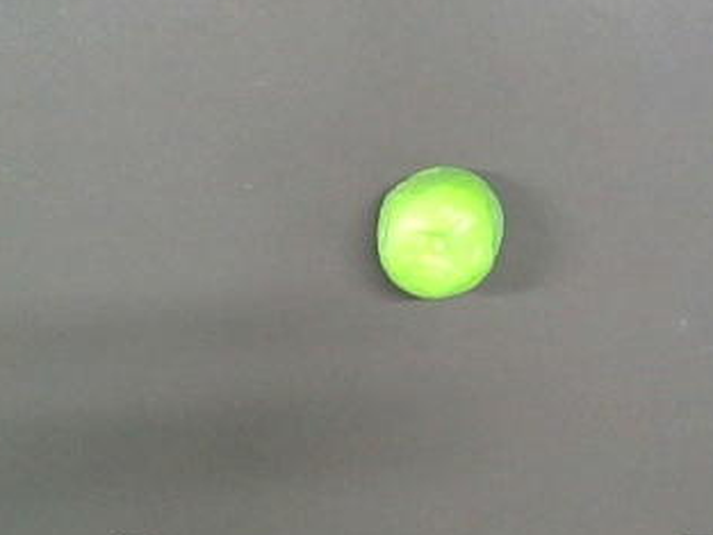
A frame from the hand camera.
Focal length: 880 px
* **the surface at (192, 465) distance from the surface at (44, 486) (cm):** 10.2
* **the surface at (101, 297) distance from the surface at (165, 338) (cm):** 4.8
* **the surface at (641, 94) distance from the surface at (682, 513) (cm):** 28.2
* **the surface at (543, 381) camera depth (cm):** 56.7
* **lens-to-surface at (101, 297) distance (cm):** 58.7
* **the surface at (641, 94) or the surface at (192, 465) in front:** surface at (641, 94)
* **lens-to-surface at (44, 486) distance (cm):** 62.1
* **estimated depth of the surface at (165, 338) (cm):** 58.8
